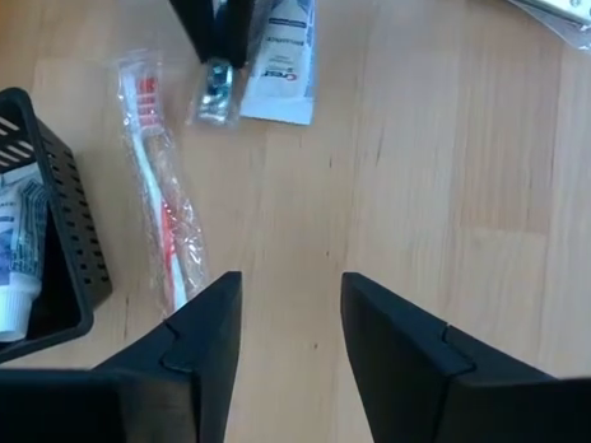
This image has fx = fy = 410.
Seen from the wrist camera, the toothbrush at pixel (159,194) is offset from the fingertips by 60 millimetres to the left.
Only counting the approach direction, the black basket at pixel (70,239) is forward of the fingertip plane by 64 millimetres.
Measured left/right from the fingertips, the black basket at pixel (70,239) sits 87 millimetres to the left.
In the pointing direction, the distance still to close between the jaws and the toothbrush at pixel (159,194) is 116 millimetres.
